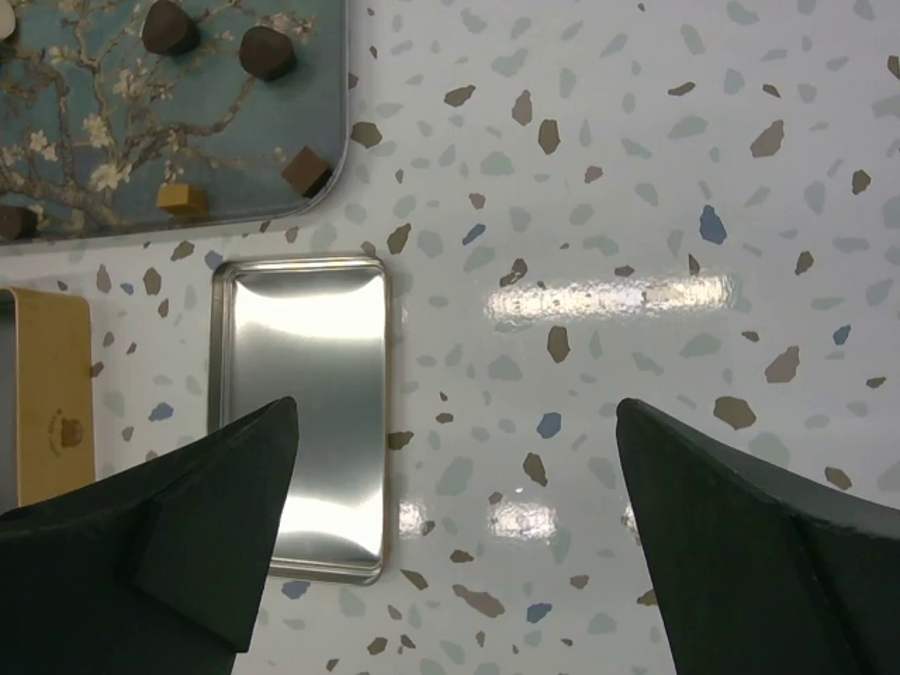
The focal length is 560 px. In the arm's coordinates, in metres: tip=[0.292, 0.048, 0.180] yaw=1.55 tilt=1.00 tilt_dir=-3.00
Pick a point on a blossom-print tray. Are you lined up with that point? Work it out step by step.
Blossom-print tray: pixel (107, 120)
Going straight down, the gripper lands at: (530, 407)
Offset right in the picture ~ -0.287 m
Offset up in the picture ~ 0.195 m
Picture right, in the arm's axes = (cos(yaw), sin(yaw)) = (cos(1.55), sin(1.55)) = (0.021, 1.000)
Picture up, in the arm's axes = (-sin(yaw), cos(yaw)) = (-1.000, 0.021)
Move = offset right * picture right + offset up * picture up = -0.287 * (0.021, 1.000) + 0.195 * (-1.000, 0.021) = (-0.201, -0.283) m
Target = tip + move = (0.292, 0.048) + (-0.201, -0.283) = (0.091, -0.235) m
Length of the move = sqrt((-0.201)**2 + (-0.283)**2) = 0.347 m
Lined up (within 0.02 m)? 0.347 >= 0.02, so no
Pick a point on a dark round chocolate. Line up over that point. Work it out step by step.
Dark round chocolate: pixel (267, 49)
Going straight down, the gripper lands at: (530, 407)
Offset right in the picture ~ -0.153 m
Offset up in the picture ~ 0.215 m
Picture right, in the arm's axes = (cos(yaw), sin(yaw)) = (cos(1.55), sin(1.55)) = (0.021, 1.000)
Picture up, in the arm's axes = (-sin(yaw), cos(yaw)) = (-1.000, 0.021)
Move = offset right * picture right + offset up * picture up = -0.153 * (0.021, 1.000) + 0.215 * (-1.000, 0.021) = (-0.218, -0.148) m
Target = tip + move = (0.292, 0.048) + (-0.218, -0.148) = (0.074, -0.100) m
Length of the move = sqrt((-0.218)**2 + (-0.148)**2) = 0.263 m
Lined up to begin with (within 0.02 m)? 0.263 >= 0.02, so no
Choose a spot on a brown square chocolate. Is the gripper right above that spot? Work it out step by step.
Brown square chocolate: pixel (307, 172)
Going straight down, the gripper lands at: (530, 407)
Offset right in the picture ~ -0.127 m
Offset up in the picture ~ 0.137 m
Picture right, in the arm's axes = (cos(yaw), sin(yaw)) = (cos(1.55), sin(1.55)) = (0.021, 1.000)
Picture up, in the arm's axes = (-sin(yaw), cos(yaw)) = (-1.000, 0.021)
Move = offset right * picture right + offset up * picture up = -0.127 * (0.021, 1.000) + 0.137 * (-1.000, 0.021) = (-0.140, -0.124) m
Target = tip + move = (0.292, 0.048) + (-0.140, -0.124) = (0.152, -0.076) m
Length of the move = sqrt((-0.140)**2 + (-0.124)**2) = 0.187 m
Lined up (within 0.02 m)? 0.187 >= 0.02, so no
